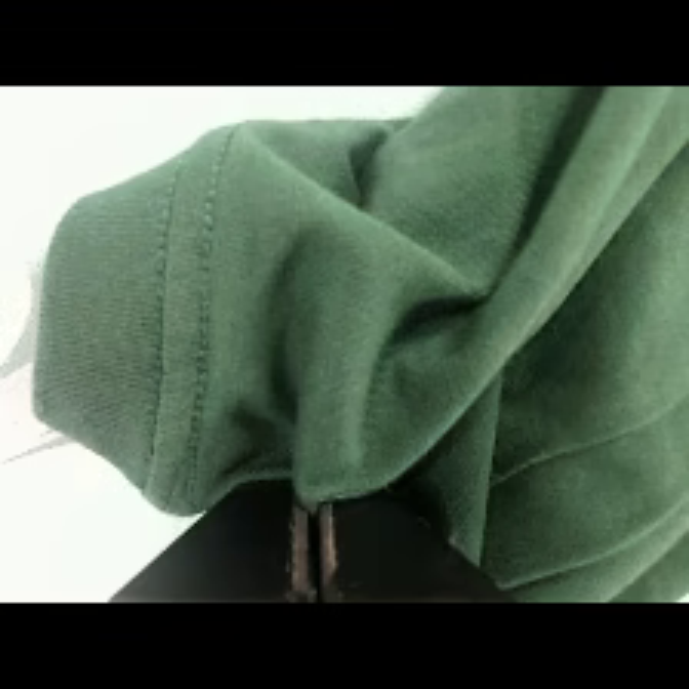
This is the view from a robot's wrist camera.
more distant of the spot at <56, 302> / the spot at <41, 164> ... the spot at <41, 164>
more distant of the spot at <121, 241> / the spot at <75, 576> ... the spot at <75, 576>
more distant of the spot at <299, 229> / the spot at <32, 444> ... the spot at <32, 444>
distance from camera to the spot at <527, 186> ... 116 mm
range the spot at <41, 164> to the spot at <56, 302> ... 37 mm
